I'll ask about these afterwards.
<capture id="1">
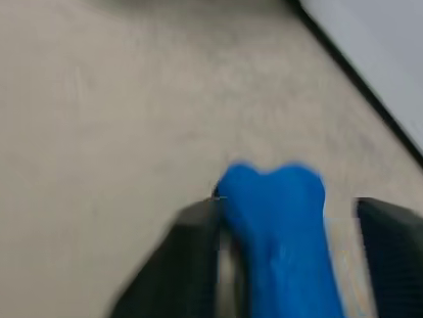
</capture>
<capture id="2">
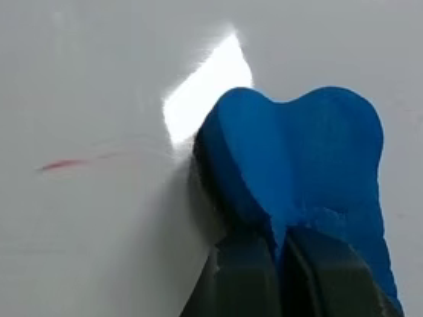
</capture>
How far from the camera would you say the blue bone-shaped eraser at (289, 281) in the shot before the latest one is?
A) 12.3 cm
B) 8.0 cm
A)
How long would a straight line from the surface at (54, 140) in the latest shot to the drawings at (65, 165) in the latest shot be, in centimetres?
0.5 cm.
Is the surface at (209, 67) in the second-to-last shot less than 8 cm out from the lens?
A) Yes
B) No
B)
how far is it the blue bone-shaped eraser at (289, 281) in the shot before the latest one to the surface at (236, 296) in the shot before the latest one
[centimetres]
1.7 cm.
